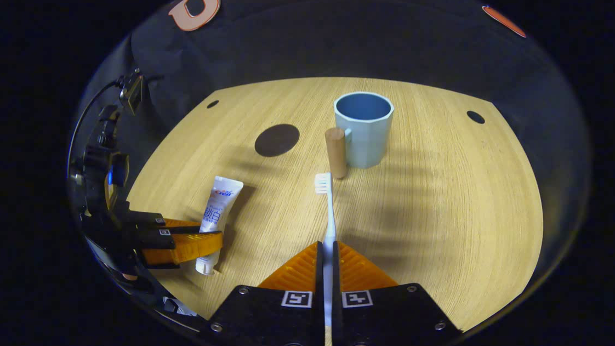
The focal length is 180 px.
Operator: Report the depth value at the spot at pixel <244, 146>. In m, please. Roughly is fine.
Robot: The camera is 0.31 m from the spot at pixel <244, 146>.
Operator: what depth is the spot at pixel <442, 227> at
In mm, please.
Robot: 153 mm from the camera.
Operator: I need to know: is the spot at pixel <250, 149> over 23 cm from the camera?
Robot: Yep.
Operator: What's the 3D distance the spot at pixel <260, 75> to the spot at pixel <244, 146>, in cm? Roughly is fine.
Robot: It's about 40 cm.
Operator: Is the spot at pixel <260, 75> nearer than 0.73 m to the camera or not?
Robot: Yep.
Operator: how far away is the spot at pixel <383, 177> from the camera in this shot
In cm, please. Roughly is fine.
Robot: About 21 cm.
